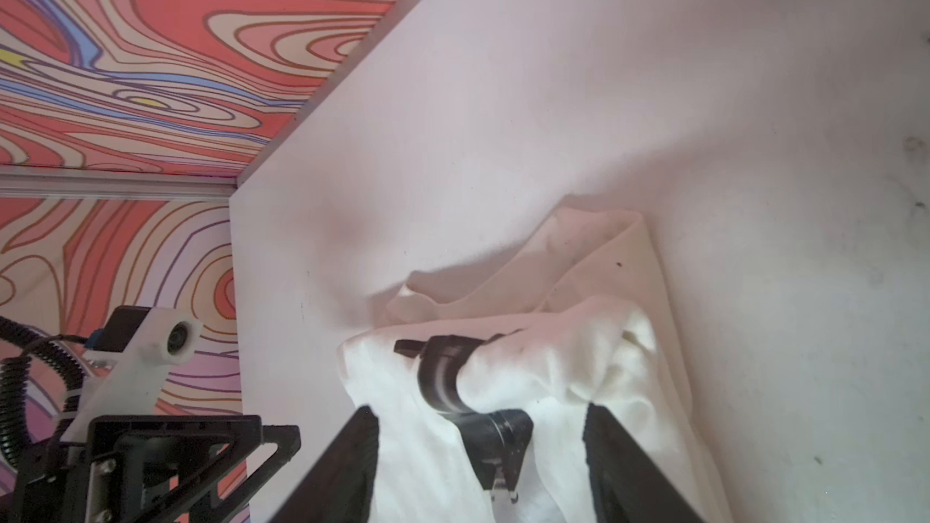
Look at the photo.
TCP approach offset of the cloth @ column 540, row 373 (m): 0.036
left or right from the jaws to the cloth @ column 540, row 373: right
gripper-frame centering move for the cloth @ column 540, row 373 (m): right by 0.025, down by 0.022
